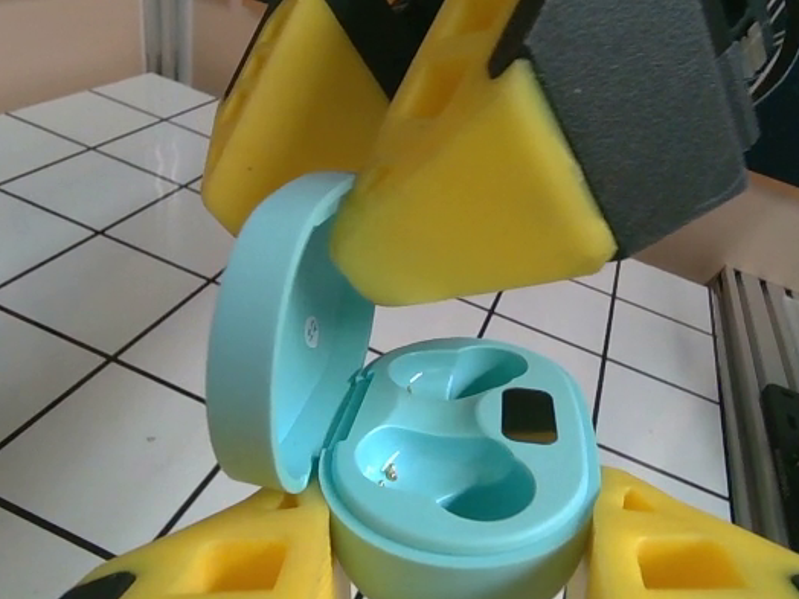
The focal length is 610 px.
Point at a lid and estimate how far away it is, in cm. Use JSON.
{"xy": [255, 381], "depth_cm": 6.8}
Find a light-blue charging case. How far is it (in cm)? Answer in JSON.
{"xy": [449, 450], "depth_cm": 8.5}
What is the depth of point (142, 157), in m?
0.567
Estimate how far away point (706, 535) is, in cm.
6.7
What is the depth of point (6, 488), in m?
0.292
